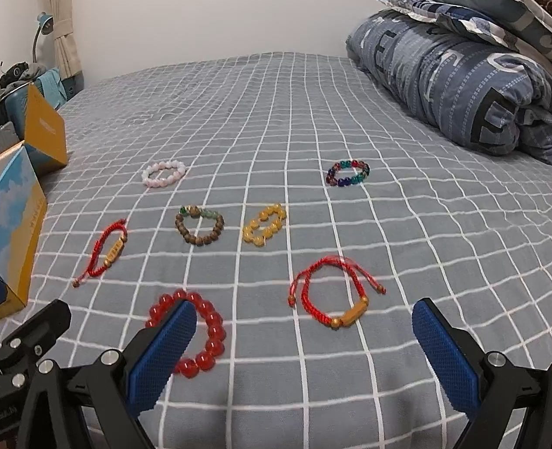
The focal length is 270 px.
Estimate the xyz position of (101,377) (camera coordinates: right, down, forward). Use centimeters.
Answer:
(-5.3, 4.4, 5.7)

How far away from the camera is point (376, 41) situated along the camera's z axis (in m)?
0.692

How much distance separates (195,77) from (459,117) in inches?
37.27

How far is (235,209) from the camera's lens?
306mm

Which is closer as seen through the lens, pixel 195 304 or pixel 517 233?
pixel 195 304

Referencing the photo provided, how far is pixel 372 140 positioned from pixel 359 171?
0.136m

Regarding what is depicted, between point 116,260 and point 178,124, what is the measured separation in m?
0.439

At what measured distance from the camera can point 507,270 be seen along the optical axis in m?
0.201

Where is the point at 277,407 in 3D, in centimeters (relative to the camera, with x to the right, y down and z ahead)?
(-0.3, 11.8, 14.4)

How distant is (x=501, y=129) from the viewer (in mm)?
334

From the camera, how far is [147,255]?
257 mm

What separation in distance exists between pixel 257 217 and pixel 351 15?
1154 mm

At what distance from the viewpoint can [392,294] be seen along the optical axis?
212 mm

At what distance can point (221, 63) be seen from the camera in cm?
100.7

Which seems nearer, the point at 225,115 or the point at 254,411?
the point at 254,411

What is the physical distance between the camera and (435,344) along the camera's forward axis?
0.268ft

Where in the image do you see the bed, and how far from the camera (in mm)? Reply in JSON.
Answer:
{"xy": [474, 227], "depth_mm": 255}

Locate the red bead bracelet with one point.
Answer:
(206, 331)

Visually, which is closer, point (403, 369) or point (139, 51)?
point (403, 369)

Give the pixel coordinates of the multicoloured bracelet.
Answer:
(347, 172)
